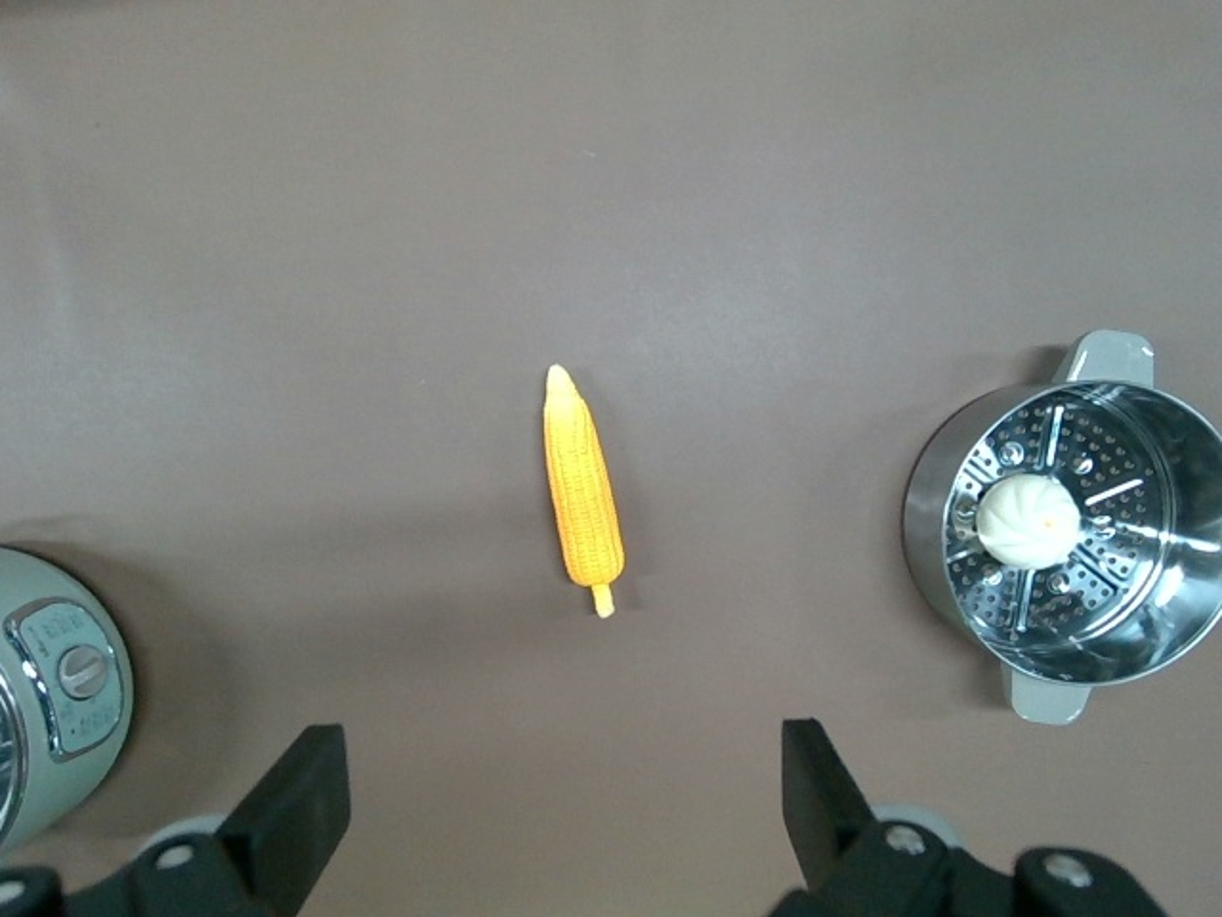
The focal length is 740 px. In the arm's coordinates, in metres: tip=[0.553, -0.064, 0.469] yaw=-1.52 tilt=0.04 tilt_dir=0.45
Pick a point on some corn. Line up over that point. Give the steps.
Corn: at (587, 524)
Going straight down, the gripper lands at: (606, 496)
Offset right in the picture ~ -0.016 m
Offset up in the picture ~ -0.020 m
Picture right, in the arm's axes = (cos(yaw), sin(yaw)) = (cos(-1.52), sin(-1.52)) = (0.051, -0.999)
Picture up, in the arm's axes = (-sin(yaw), cos(yaw)) = (0.999, 0.051)
Move = offset right * picture right + offset up * picture up = -0.016 * (0.051, -0.999) + (-0.020) * (0.999, 0.051) = (-0.021, 0.015) m
Goal = tip + move = (0.553, -0.064) + (-0.021, 0.015) = (0.532, -0.049) m
Distance to move = sqrt((-0.021)**2 + 0.015**2) = 0.026 m
Lined up to begin with (within 0.02 m)? 0.026 >= 0.02, so no
